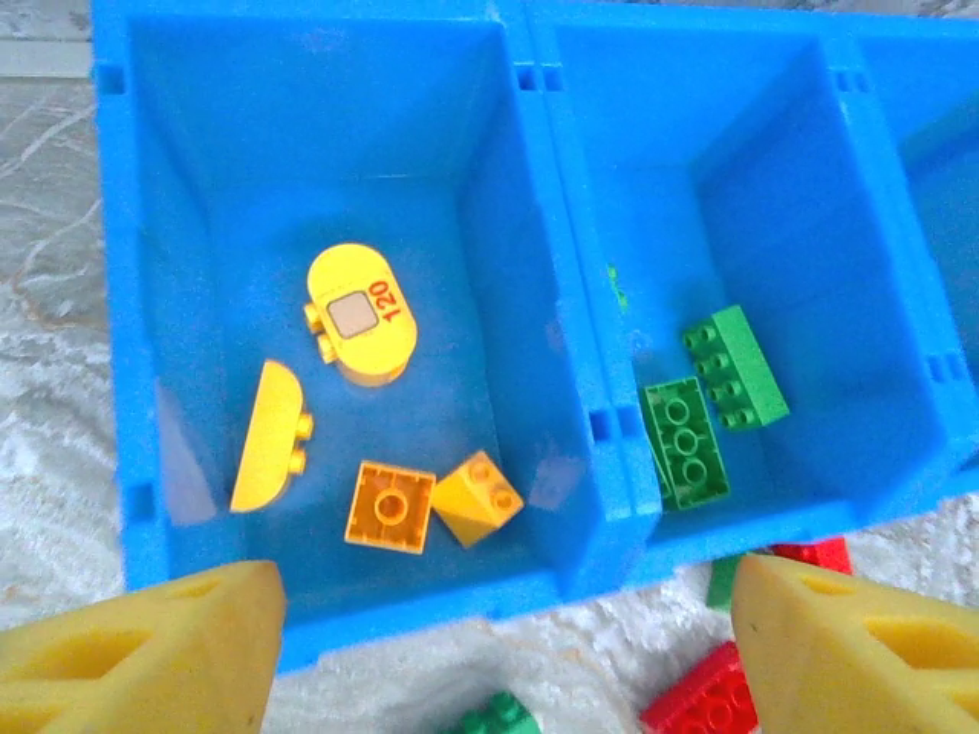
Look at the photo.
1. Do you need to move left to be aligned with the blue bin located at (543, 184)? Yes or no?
No
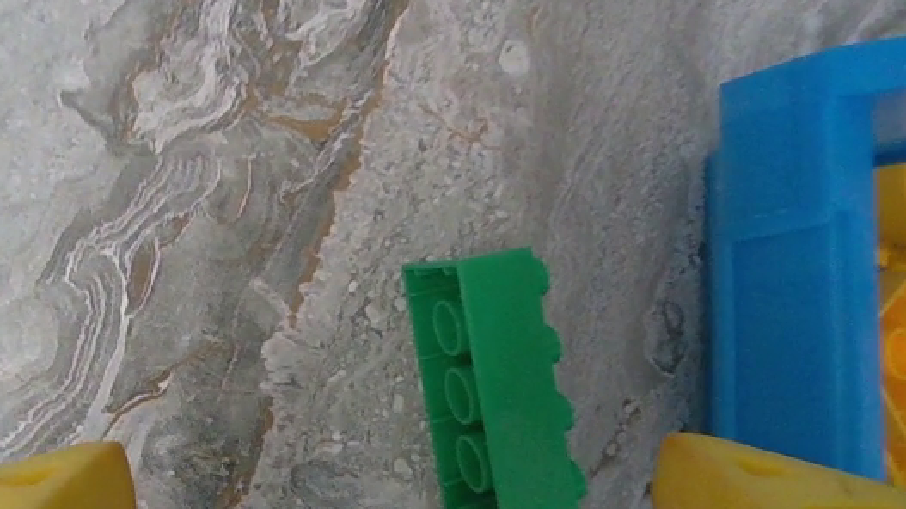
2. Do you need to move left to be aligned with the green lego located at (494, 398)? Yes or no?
No
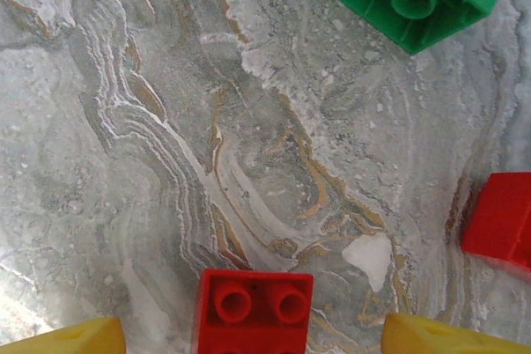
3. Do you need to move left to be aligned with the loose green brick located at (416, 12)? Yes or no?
No
